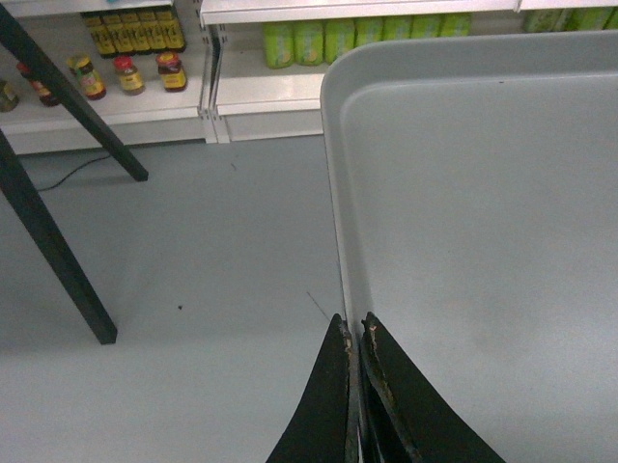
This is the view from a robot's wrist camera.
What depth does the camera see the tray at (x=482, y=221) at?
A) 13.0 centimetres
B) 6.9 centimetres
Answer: A) 13.0 centimetres
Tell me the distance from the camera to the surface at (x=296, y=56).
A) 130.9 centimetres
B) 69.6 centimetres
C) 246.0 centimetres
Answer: A) 130.9 centimetres
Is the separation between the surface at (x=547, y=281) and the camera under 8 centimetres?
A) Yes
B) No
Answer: B) No
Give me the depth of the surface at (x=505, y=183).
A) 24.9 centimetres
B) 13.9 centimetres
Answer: B) 13.9 centimetres
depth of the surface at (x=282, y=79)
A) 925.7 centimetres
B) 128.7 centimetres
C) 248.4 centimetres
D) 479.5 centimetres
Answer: B) 128.7 centimetres
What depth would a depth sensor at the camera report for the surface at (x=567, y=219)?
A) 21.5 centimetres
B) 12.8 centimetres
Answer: B) 12.8 centimetres
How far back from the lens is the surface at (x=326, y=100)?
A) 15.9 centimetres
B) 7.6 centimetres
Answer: A) 15.9 centimetres
